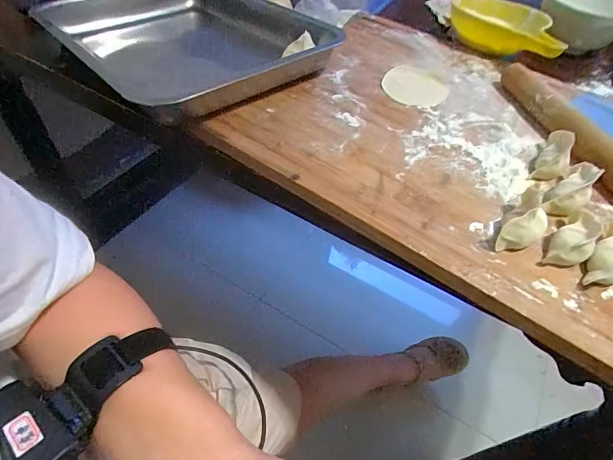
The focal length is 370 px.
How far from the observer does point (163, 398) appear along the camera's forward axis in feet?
0.79

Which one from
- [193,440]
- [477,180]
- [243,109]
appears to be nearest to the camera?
[193,440]

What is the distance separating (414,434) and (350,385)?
20.0 cm

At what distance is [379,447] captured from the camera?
789mm

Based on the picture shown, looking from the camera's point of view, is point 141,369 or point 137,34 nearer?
point 141,369

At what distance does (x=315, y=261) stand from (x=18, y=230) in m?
1.02

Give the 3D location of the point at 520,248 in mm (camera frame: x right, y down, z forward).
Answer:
(173, 15, 295)

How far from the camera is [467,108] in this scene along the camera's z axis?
0.43 meters

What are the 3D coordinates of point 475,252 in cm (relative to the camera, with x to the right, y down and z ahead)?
(13.6, 1.8, 29.4)

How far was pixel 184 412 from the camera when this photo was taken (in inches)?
9.39

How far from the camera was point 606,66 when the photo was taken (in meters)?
0.57

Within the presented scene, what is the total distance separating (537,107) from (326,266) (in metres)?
0.87

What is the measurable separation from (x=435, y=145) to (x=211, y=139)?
0.751ft

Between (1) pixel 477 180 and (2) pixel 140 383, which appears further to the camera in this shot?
(1) pixel 477 180

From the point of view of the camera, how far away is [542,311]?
266 millimetres

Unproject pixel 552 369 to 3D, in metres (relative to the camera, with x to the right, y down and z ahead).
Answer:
(0.682, 0.385, 1.015)

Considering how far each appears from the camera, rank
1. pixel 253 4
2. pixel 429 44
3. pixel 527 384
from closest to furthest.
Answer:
pixel 429 44
pixel 253 4
pixel 527 384

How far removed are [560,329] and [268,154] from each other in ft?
0.91

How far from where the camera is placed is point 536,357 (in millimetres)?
1052

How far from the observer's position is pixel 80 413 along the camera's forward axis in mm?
232

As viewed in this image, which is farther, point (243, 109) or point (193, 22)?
point (193, 22)

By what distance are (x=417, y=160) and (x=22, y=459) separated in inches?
14.65

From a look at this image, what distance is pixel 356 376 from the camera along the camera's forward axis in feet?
2.74
